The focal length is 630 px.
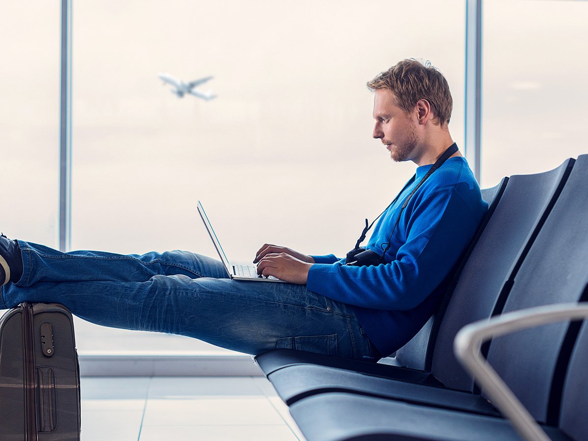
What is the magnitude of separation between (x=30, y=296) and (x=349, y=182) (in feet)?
6.57

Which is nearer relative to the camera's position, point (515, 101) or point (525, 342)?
point (525, 342)

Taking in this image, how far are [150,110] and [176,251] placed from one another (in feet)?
4.81

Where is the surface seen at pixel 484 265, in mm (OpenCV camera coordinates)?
(464, 109, 1562)

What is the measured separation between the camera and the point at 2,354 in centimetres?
161

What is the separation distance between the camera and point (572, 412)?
1036mm

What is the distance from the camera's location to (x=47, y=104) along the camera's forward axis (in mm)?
3097

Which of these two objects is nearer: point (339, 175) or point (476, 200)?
point (476, 200)

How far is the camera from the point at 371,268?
1631 mm

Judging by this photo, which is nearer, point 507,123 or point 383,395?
point 383,395

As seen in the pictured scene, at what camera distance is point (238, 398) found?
2.72 metres

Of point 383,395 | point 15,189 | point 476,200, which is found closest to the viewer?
point 383,395

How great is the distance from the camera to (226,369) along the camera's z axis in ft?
10.4

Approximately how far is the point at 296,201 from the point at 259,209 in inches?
7.6

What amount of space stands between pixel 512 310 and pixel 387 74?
2.88 feet

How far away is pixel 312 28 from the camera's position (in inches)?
128

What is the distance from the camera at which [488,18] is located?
10.7 ft

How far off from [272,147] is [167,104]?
1.89 feet

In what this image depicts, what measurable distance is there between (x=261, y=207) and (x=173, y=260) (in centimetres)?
143

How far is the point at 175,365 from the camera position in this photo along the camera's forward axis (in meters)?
3.12

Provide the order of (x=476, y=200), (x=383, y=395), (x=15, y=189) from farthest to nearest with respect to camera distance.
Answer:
(x=15, y=189)
(x=476, y=200)
(x=383, y=395)

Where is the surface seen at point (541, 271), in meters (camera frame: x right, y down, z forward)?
(0.50, 0.10, 1.30)

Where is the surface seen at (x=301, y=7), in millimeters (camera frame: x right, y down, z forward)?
(36, -1095, 3253)
